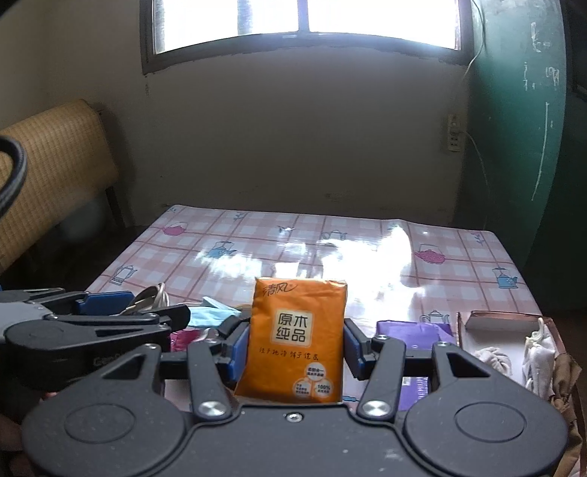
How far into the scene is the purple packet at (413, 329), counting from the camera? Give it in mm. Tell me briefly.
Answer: 274 millimetres or so.
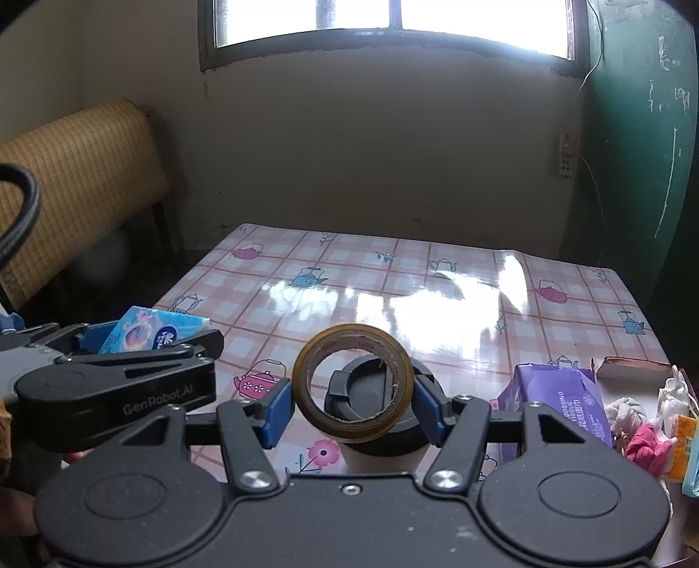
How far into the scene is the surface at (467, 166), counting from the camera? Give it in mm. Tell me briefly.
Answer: 1017 millimetres or so.
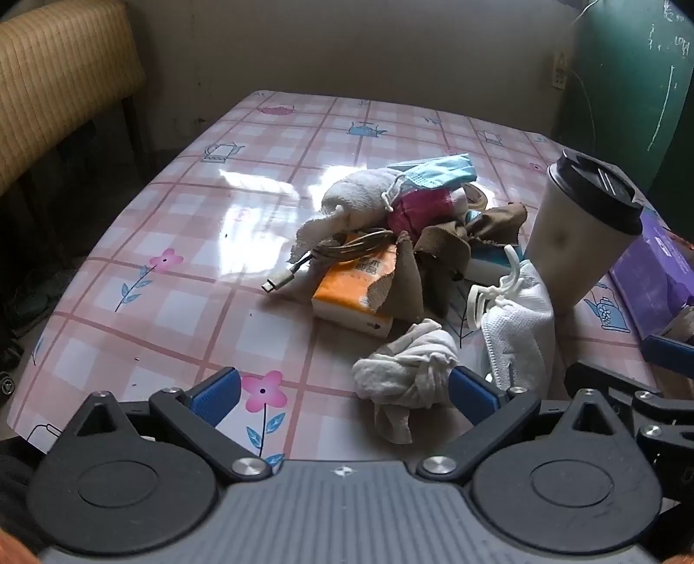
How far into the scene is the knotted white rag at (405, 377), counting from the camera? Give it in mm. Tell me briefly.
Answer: 162 millimetres or so.
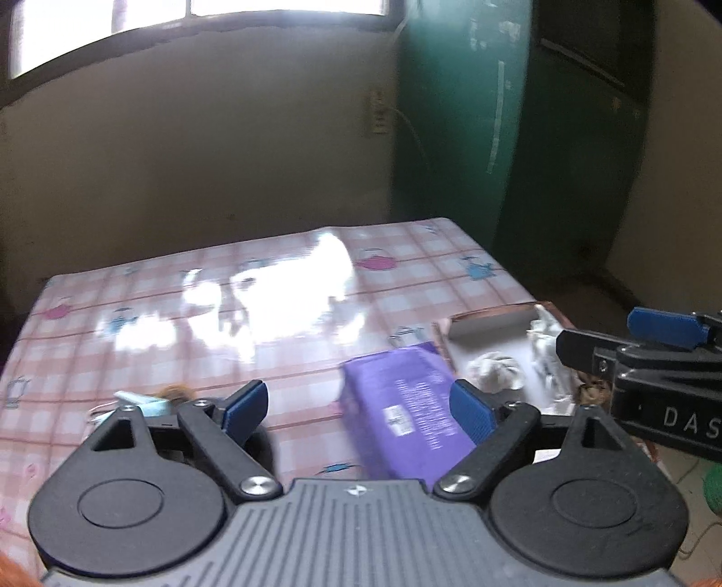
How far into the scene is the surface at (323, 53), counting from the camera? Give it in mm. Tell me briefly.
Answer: 856 millimetres or so.
